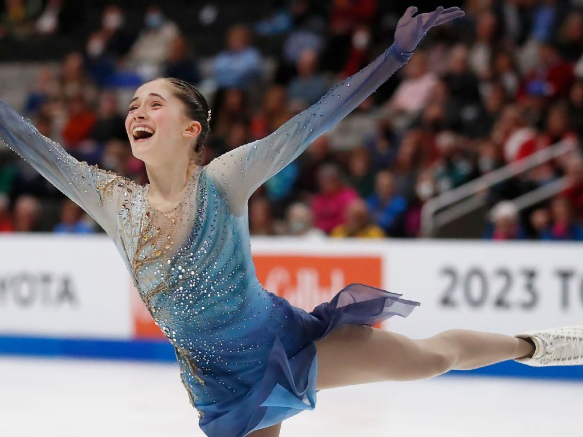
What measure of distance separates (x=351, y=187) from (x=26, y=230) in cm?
271

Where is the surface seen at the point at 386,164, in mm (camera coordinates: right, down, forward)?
(777, -441, 16237)

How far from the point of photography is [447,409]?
1006cm

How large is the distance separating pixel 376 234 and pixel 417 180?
1.15 meters

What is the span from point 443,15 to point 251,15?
15180 millimetres

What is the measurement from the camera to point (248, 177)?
5.76 m

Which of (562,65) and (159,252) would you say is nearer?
(159,252)

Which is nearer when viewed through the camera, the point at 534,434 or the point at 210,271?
the point at 210,271

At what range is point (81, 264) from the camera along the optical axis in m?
14.2

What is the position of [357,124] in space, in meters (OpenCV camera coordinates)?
(0.60, -0.86, 18.14)

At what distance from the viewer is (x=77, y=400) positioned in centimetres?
1043

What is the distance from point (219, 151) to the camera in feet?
55.0

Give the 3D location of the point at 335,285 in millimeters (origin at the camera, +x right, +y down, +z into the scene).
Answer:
(290, 438, 13055)

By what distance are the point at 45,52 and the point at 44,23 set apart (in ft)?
2.95

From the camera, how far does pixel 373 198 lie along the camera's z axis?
51.5ft

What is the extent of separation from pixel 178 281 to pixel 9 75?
16454 millimetres

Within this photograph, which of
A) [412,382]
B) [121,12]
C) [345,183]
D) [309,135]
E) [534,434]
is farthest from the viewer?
[121,12]

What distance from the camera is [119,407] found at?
1004 cm

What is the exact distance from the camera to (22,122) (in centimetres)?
595

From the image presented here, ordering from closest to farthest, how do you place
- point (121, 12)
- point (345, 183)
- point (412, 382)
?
point (412, 382)
point (345, 183)
point (121, 12)

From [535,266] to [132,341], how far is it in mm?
3036

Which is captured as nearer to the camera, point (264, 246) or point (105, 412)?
point (105, 412)

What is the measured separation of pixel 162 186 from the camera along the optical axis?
19.5 ft
